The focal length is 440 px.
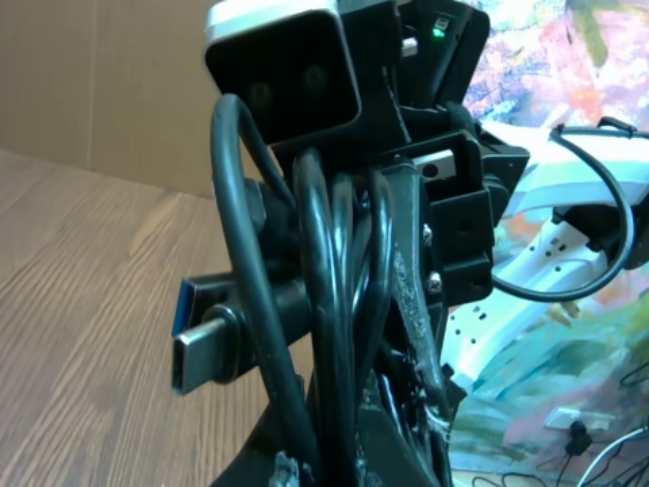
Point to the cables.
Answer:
(334,311)

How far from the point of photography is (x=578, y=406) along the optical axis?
1.447 m

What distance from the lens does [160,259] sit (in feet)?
2.409

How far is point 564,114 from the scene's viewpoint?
3.010 feet

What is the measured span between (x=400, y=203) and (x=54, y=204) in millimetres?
801

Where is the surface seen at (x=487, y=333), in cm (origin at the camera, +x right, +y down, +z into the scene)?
(16.3, 9.0, 43.5)

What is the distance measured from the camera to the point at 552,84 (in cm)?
88.5

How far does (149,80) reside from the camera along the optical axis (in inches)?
32.27

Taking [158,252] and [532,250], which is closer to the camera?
[532,250]

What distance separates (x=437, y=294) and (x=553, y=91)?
2.984 feet

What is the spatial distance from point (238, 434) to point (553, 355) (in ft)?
3.729

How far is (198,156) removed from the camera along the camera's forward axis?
89.9 centimetres

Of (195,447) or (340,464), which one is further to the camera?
(195,447)

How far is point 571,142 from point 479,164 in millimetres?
227

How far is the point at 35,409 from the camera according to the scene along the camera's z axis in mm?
466

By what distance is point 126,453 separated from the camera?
45.6 centimetres

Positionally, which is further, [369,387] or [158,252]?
[158,252]

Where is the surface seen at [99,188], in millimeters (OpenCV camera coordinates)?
(-434, -106, 857)
